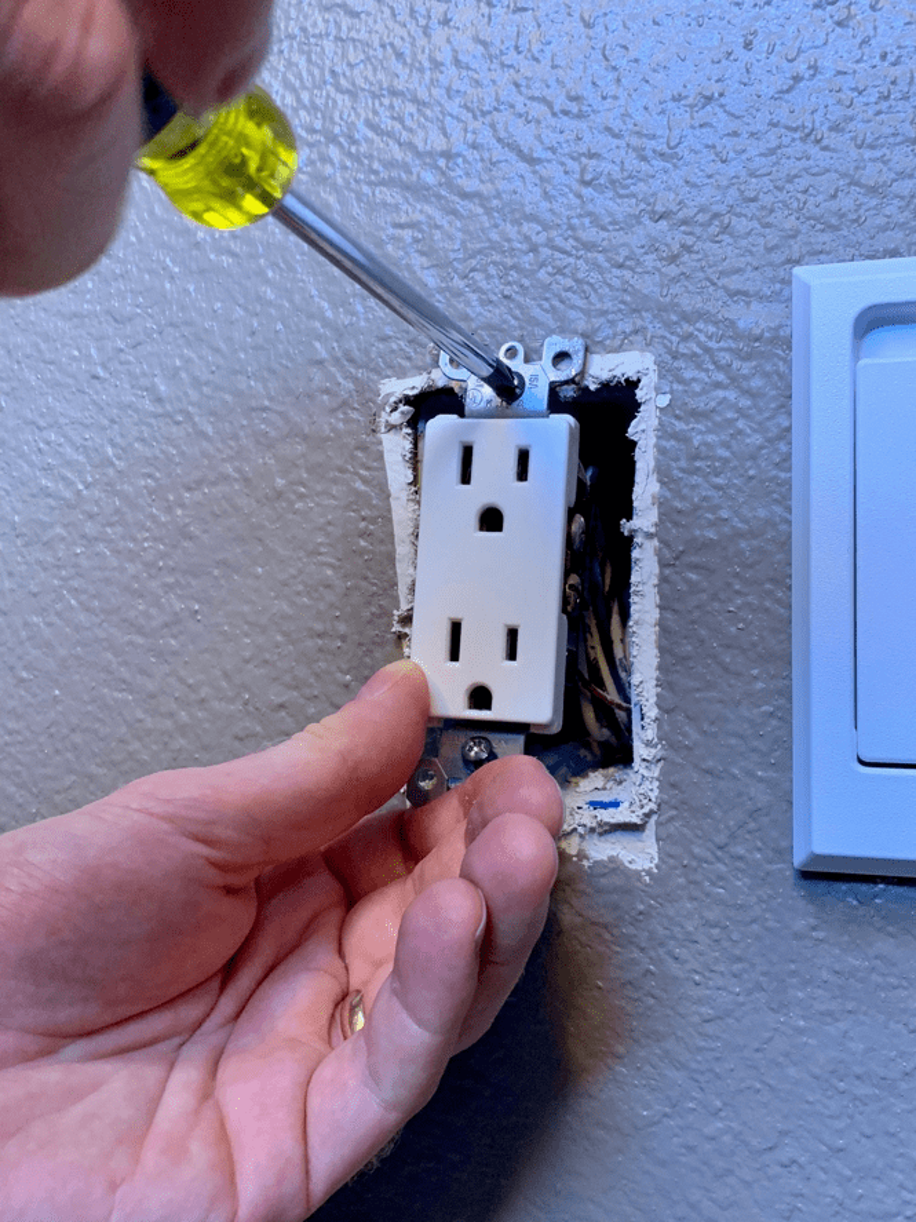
Can you tell how far the screwdriver is from the camera?
=> 27.8cm.
